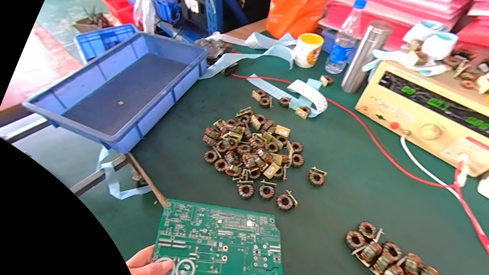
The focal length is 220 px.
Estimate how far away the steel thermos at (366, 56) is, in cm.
65.7
